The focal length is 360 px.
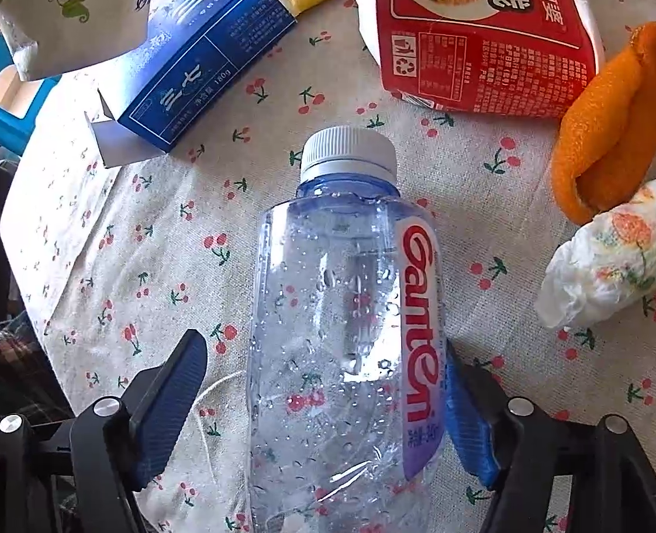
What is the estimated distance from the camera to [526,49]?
0.302 feet

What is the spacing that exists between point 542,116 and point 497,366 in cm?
9.3

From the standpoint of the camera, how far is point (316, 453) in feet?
0.252

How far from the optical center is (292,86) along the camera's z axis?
0.167 metres

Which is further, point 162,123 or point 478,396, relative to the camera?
point 162,123

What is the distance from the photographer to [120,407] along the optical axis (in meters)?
0.072

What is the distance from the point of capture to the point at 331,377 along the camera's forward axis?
81mm

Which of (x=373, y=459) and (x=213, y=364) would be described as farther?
(x=213, y=364)

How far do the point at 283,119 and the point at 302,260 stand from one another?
106 millimetres

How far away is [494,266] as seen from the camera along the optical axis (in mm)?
117

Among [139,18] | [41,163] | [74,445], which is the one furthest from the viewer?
[41,163]

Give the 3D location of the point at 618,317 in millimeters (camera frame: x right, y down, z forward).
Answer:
(101, 20, 94)

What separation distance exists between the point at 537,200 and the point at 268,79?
5.76 inches

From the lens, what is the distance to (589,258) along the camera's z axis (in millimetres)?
80

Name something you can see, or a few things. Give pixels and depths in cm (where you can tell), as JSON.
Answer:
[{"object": "crushed clear plastic bottle", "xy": [344, 360]}, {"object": "red noodle bag", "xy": [479, 16], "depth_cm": 9.2}, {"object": "blue box", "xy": [197, 56], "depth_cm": 15.6}, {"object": "rolled tissue", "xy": [642, 243]}]

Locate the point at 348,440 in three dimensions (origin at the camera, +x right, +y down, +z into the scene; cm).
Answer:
(0.5, 4.0, 7.7)

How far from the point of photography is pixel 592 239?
0.266ft

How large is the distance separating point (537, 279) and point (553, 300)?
2.5cm
